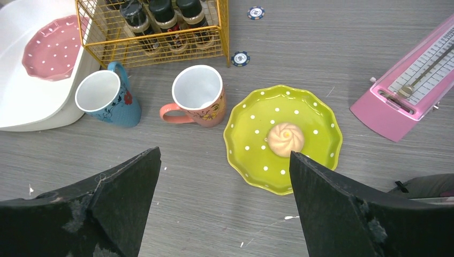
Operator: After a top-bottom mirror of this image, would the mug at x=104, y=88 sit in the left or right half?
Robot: left
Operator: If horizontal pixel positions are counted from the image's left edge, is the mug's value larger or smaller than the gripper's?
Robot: smaller
